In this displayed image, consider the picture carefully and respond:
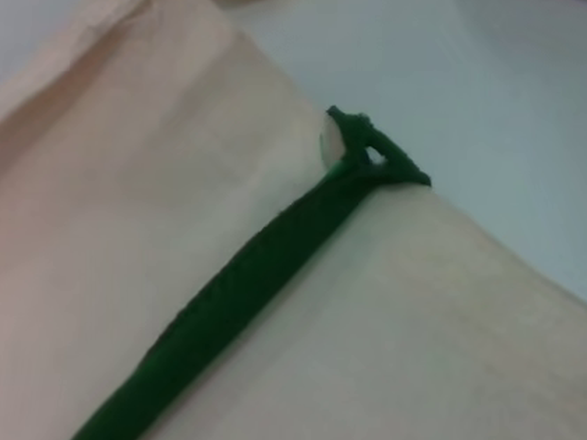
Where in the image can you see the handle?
[239, 295]

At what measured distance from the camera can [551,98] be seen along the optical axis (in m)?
0.252

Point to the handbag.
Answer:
(172,240)

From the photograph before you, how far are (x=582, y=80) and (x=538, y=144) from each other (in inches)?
0.99

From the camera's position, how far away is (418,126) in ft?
0.851

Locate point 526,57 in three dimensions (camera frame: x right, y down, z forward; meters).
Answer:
(0.072, -0.050, 0.261)

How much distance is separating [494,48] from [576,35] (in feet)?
0.081

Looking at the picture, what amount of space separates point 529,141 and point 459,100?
2.6 cm

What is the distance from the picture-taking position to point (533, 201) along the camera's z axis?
23.7cm

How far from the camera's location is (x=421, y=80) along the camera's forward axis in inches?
10.52

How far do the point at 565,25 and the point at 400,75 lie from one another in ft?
0.173

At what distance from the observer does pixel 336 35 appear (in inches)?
11.21

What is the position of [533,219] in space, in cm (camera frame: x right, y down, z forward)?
(6.7, 0.0, 23.5)

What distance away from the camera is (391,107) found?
0.265 m

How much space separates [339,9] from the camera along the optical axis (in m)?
0.290

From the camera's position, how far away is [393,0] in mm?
285
